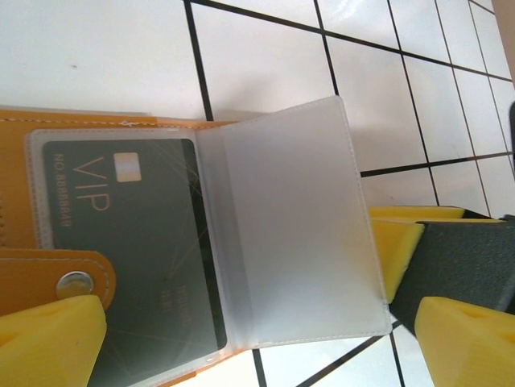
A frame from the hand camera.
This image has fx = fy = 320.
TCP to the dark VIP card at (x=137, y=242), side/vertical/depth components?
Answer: Left by 4.5 cm, then up by 0.6 cm, then forward by 2.7 cm.
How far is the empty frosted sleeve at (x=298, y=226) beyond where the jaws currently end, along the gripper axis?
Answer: Approximately 3.7 cm.
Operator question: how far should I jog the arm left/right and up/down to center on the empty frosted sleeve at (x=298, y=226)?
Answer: Right by 1.5 cm, then up by 0.6 cm.
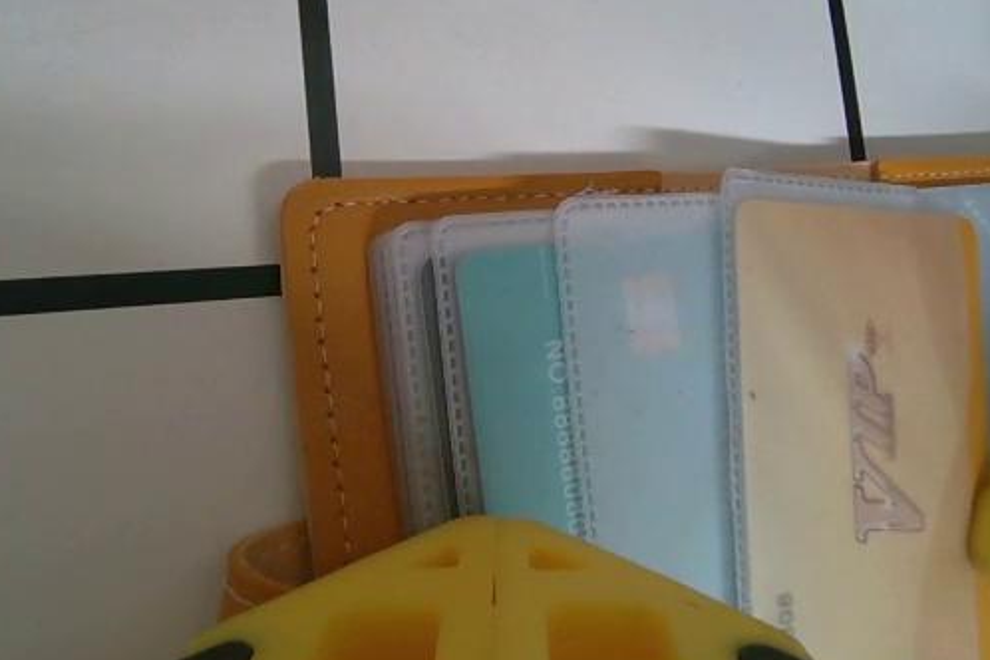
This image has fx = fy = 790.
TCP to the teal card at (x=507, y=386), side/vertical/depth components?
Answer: Right by 0.2 cm, then up by 1.7 cm, then forward by 1.1 cm.
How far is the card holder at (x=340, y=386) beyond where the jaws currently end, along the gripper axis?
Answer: Approximately 1.0 cm.
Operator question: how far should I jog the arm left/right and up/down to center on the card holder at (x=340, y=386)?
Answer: Left by 1.9 cm, then up by 1.8 cm.
